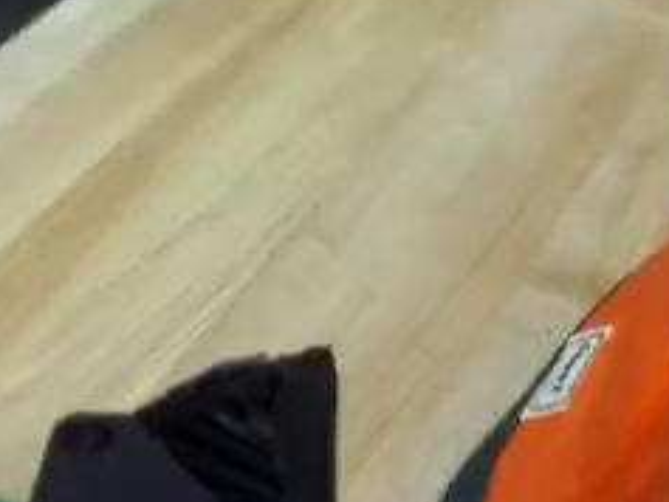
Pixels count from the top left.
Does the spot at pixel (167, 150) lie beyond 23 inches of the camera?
nope
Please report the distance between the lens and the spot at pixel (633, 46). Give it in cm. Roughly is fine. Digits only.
52
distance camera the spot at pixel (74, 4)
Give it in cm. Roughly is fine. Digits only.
52
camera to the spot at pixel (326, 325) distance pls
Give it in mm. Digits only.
394
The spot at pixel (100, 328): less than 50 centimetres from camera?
yep
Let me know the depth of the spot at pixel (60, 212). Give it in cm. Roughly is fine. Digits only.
43
